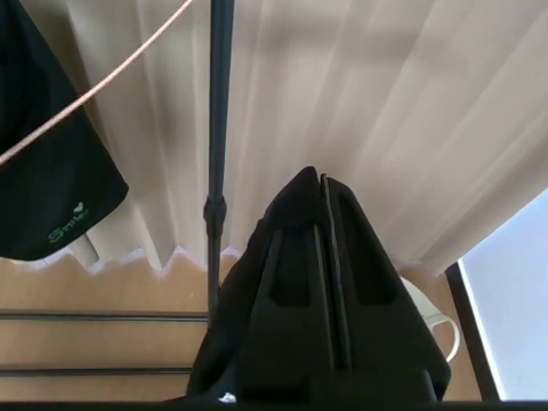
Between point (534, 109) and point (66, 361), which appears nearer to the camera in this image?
point (534, 109)

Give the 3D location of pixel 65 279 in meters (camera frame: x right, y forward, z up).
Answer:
(-0.714, 1.289, -0.254)

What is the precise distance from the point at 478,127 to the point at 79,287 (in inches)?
51.61

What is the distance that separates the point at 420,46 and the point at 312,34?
7.96 inches

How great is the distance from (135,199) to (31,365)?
2.030ft

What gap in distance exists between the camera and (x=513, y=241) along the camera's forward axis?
1.169 m

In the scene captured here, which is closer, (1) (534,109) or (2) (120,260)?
(1) (534,109)

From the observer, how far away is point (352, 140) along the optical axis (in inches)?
34.51

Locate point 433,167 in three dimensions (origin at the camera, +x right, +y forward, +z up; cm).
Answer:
(42.6, 96.6, 10.2)

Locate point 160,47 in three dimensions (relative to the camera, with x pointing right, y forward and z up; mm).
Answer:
(-205, 675, 286)

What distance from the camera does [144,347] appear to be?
120.3 cm

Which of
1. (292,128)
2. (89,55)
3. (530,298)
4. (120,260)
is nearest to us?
(89,55)

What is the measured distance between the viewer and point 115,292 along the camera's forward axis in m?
1.289

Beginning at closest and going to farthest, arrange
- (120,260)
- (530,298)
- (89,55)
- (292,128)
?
(89,55) → (292,128) → (530,298) → (120,260)

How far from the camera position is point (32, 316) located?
1194 mm

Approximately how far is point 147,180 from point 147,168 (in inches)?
1.91

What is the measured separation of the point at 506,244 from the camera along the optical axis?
3.923 ft

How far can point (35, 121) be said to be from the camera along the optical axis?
54.9 centimetres

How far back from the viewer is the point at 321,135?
0.859m

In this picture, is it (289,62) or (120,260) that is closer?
(289,62)

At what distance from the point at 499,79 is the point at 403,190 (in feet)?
1.319

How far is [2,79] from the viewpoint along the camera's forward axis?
0.481 meters

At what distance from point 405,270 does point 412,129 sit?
2.615 feet
